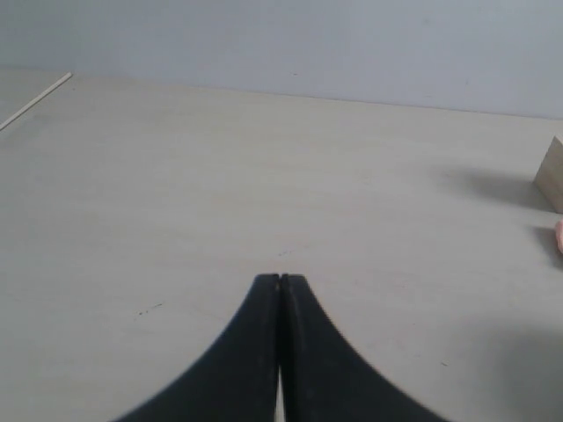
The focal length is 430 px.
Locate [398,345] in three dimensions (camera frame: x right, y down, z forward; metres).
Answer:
(0.085, 0.111, 0.315)

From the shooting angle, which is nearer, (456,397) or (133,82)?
(456,397)

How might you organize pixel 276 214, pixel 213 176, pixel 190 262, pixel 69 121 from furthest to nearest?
1. pixel 69 121
2. pixel 213 176
3. pixel 276 214
4. pixel 190 262

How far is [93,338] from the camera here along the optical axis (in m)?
0.31

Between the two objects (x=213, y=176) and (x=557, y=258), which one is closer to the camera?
(x=557, y=258)

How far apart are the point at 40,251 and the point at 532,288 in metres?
0.42

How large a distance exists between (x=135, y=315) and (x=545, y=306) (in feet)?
1.06

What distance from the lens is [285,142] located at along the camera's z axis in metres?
0.55

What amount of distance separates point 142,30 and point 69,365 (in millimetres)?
498

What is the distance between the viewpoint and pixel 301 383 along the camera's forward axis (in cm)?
6.8

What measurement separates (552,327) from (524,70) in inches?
16.45

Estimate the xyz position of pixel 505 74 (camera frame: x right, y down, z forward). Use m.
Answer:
(0.321, -0.167, 0.623)

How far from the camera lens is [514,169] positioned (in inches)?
20.77

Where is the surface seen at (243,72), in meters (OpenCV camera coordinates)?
(-0.056, -0.181, 0.661)

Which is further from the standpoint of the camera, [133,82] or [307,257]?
[133,82]

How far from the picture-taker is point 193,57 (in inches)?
25.77

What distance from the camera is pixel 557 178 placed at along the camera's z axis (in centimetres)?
46.4

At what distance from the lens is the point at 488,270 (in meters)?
0.38

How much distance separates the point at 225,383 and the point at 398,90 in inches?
25.22

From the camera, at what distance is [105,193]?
0.44m

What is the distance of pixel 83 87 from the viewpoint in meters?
0.65

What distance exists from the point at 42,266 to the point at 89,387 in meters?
0.12

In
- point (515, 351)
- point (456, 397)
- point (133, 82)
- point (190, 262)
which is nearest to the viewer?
point (456, 397)
